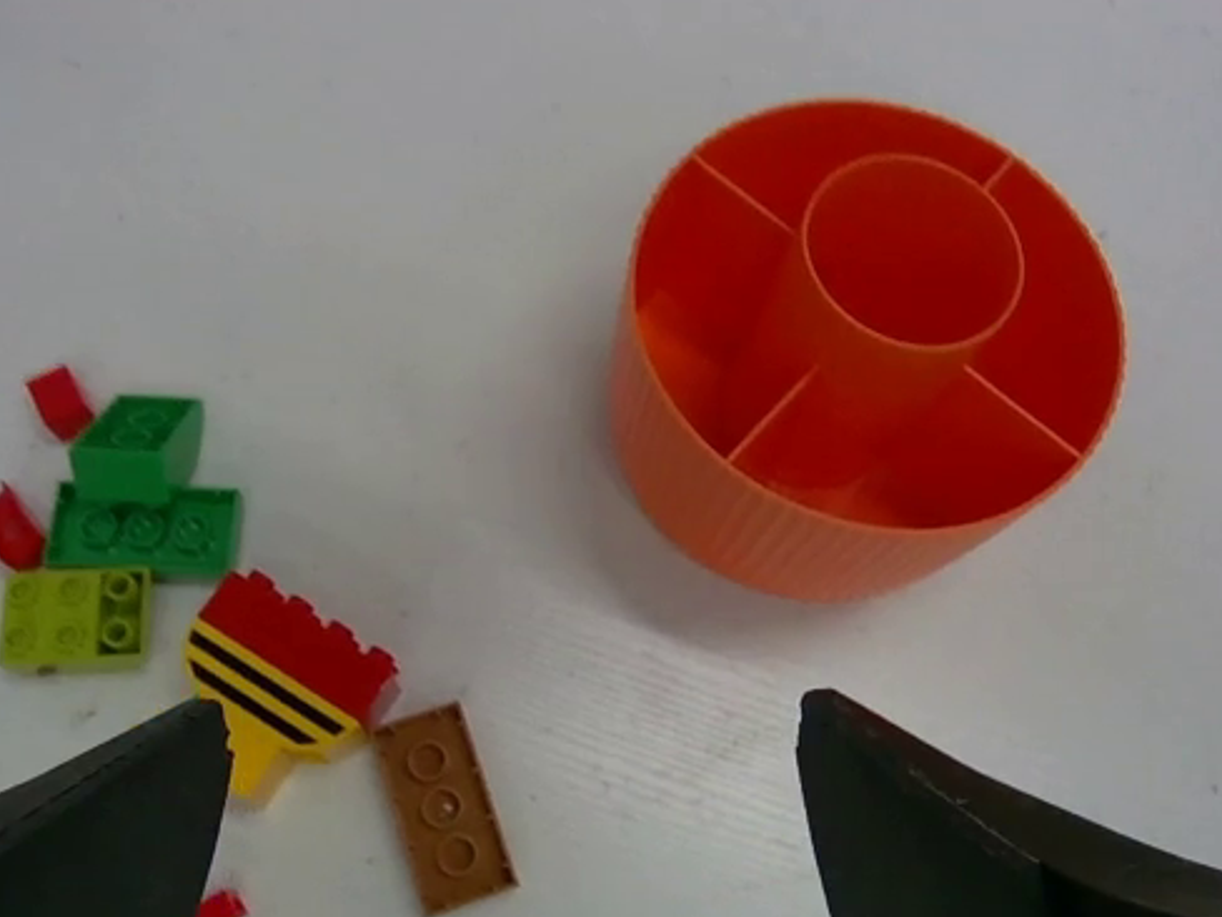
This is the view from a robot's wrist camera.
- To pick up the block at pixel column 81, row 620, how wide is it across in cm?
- Roughly 4.6 centimetres.
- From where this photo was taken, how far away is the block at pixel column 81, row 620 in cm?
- Roughly 32.4 centimetres.
